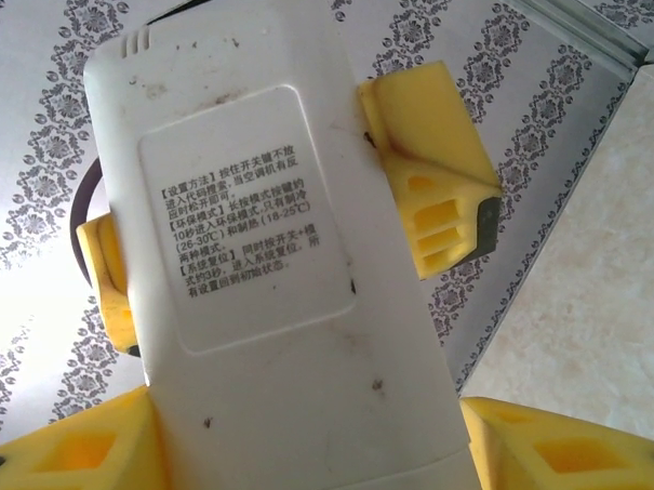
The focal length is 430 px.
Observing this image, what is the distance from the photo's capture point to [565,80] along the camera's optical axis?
2.294 feet

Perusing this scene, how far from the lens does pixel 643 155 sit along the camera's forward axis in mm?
586

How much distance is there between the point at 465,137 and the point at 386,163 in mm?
22

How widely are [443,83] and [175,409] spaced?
8.6 cm

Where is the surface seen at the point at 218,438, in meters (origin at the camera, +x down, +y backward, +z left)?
(0.034, -0.075, 0.019)

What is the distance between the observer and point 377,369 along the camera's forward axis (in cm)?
7.3

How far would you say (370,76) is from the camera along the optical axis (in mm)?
648

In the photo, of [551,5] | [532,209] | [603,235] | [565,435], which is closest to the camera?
[565,435]

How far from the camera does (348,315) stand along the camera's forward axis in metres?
0.075

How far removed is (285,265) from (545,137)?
30.30 inches

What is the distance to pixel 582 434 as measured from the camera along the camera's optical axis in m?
0.069

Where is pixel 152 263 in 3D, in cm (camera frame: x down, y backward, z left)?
(0.4, -8.0, 3.3)

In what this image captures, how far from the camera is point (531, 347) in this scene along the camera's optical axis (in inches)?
25.48

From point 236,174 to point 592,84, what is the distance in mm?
821

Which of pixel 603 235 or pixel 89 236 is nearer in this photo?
pixel 89 236

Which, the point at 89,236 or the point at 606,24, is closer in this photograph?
the point at 89,236

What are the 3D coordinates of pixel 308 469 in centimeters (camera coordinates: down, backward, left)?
(3.9, -7.3, 0.3)

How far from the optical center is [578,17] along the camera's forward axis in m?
0.649

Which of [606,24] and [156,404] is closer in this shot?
[156,404]

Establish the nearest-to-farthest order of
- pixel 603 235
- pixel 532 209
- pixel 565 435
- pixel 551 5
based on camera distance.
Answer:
1. pixel 565 435
2. pixel 603 235
3. pixel 551 5
4. pixel 532 209

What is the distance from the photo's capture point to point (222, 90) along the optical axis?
0.273 ft

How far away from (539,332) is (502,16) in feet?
1.602

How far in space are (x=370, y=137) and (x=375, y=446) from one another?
5.5 cm
